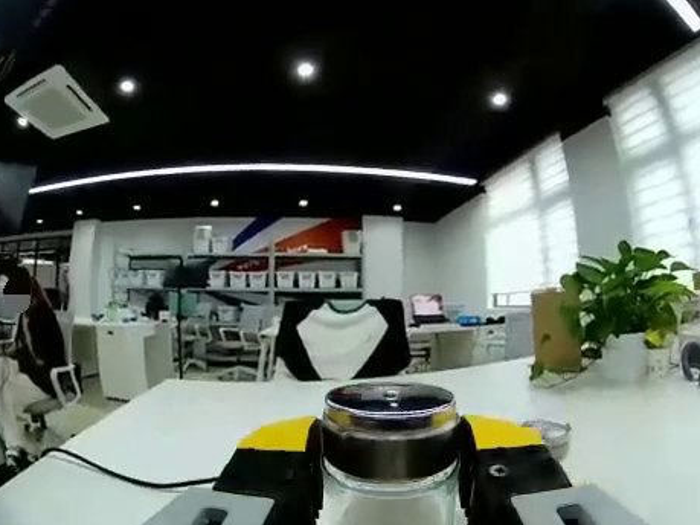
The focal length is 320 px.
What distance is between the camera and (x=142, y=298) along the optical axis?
455.3 centimetres

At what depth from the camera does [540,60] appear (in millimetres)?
1978

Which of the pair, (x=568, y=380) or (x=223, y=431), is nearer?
(x=223, y=431)

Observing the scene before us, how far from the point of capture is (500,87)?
2.46 metres

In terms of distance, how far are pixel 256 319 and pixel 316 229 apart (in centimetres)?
176.5

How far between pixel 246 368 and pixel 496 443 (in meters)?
4.46

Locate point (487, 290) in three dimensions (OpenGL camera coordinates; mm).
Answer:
(1818, -368, -3986)

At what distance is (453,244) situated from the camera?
500.7cm

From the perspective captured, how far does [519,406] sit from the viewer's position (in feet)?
1.81

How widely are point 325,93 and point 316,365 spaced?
261.2 cm

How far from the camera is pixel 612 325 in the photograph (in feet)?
1.87

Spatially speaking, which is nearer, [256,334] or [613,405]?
[613,405]

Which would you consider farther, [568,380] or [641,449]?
[568,380]

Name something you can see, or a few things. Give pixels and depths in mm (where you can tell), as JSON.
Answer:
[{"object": "small round dish", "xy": [548, 434]}, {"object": "clear glass seasoning bottle", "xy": [388, 502]}, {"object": "white tabletop", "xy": [658, 479]}, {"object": "potted plant", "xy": [624, 310], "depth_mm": 540}]

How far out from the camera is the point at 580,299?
28.94 inches

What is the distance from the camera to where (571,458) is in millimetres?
296

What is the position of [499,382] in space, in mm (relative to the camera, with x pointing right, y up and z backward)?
(410, -334, -780)

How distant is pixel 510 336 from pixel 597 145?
1.90 m
